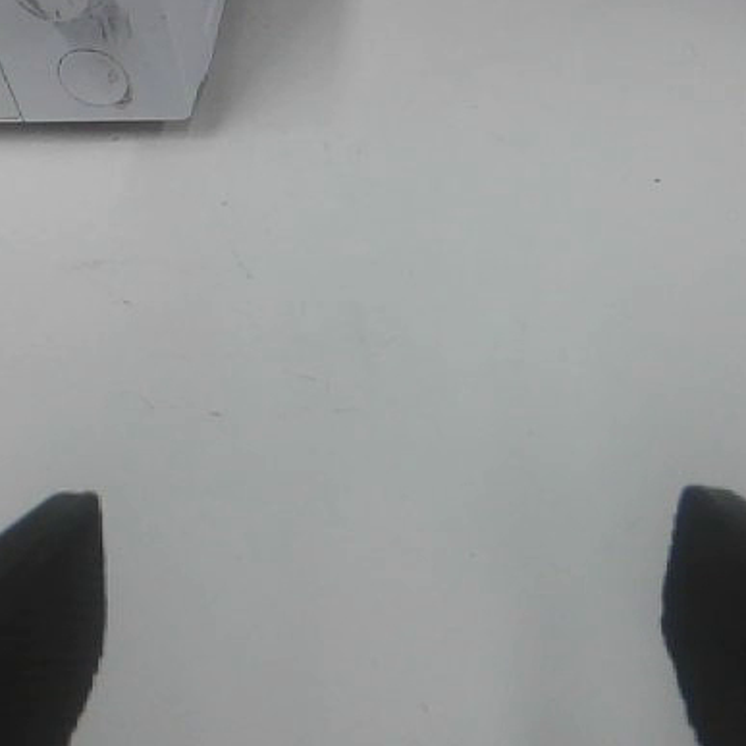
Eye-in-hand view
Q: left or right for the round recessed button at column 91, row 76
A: For the round recessed button at column 91, row 76, it's left.
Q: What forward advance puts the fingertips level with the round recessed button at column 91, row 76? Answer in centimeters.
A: 41.3 cm ahead.
